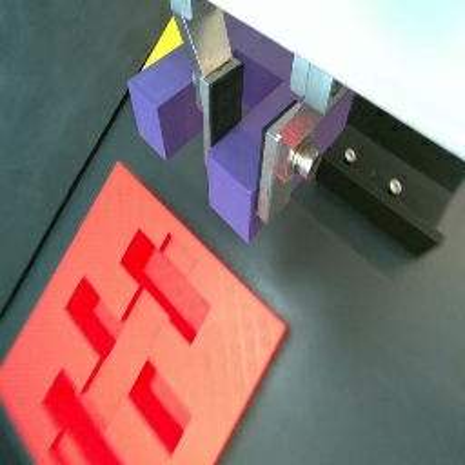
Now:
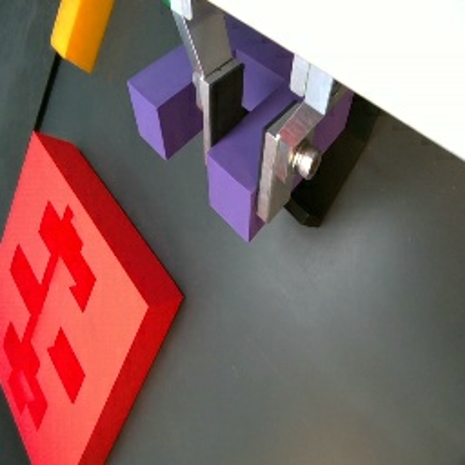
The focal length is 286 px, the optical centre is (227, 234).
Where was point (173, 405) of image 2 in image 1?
[276, 448]
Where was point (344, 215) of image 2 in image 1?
[442, 249]
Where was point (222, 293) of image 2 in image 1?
[331, 322]
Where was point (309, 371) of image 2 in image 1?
[428, 385]
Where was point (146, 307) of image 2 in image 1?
[284, 330]
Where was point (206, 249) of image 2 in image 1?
[311, 283]
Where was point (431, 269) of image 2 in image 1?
out of view
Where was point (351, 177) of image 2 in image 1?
[445, 220]
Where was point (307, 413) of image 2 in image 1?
[431, 426]
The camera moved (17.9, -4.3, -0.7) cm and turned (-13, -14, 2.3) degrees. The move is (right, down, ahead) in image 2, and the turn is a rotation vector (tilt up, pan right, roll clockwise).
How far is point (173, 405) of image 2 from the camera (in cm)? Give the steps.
Same point in image 1: (276, 448)
Lens distortion: small, but non-square pixels can throw off triangulation
Estimated depth ≈ 29.4 cm
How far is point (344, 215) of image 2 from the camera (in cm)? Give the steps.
Same point in image 1: (442, 249)
Lens distortion: small
Corrected for the turn = (442, 249) rotated by (13, 14, -2.3) degrees = (585, 165)
Disparity in x = 585 - 344 = 241 px
Pixels from centre = 585 - 227 = 358 px
Depth = (focal length × move right - pixels from centre × move ahead) / disparity = (286 × 17.9 - 358 × (-0.7)) / 241 = (5119.4 - (-250.6)) / 241 = 5370 / 241 = 22.3 cm
